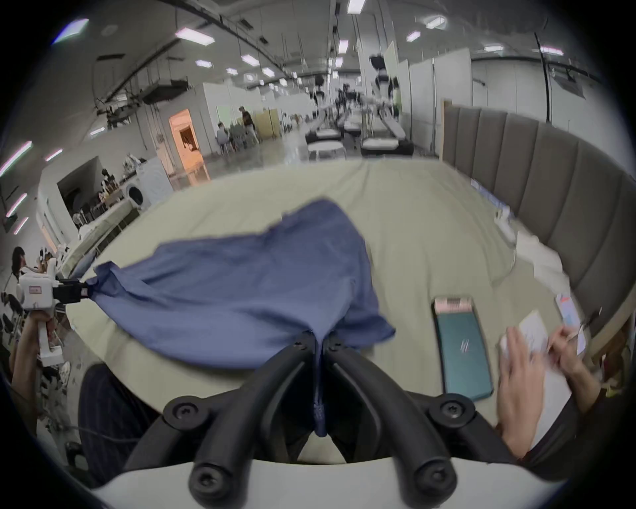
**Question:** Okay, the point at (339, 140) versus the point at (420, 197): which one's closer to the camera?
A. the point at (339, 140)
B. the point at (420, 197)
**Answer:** B

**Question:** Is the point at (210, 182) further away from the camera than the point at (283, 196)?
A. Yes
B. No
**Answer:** A

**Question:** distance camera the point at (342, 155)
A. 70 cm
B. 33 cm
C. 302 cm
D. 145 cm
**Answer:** D

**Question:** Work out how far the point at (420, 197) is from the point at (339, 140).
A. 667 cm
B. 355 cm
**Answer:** B

